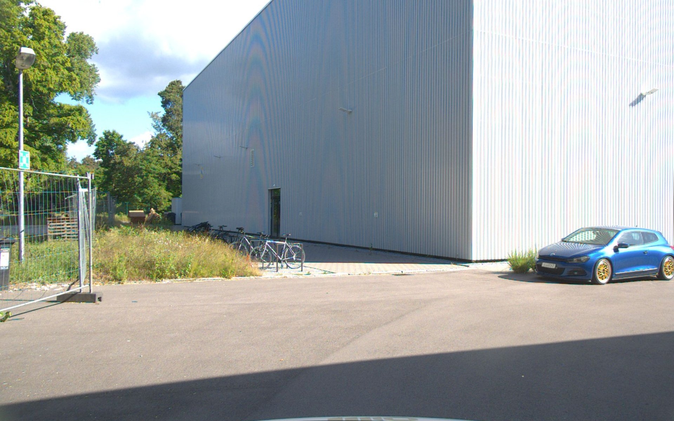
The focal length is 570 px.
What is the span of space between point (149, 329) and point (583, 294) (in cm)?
893

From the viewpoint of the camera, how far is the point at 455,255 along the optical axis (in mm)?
19011

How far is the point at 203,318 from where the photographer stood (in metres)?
8.12

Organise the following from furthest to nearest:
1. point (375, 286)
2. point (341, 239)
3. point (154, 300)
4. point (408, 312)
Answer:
1. point (341, 239)
2. point (375, 286)
3. point (154, 300)
4. point (408, 312)

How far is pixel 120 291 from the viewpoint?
1128 cm

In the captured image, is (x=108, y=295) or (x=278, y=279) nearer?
(x=108, y=295)

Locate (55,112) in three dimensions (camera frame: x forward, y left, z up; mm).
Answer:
(47212, 23906, 7489)

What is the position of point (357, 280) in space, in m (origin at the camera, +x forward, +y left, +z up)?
(13.55, -0.36, -1.68)

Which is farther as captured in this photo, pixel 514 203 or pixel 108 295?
pixel 514 203

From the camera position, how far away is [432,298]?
1022 centimetres

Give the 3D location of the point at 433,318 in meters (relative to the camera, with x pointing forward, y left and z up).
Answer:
(8.37, -1.33, -1.56)

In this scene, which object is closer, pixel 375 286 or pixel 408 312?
pixel 408 312

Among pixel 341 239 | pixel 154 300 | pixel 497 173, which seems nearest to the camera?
pixel 154 300

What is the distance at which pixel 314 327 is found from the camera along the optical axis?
25.3ft

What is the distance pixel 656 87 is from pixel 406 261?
12262mm

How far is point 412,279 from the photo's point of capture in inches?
552

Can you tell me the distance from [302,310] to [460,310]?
2519 mm

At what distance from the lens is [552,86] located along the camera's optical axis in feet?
64.9

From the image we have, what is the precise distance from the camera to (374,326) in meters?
7.71

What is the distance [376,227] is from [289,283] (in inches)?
444

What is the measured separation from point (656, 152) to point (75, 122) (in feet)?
137

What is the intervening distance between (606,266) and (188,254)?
10.3m

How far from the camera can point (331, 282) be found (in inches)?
514
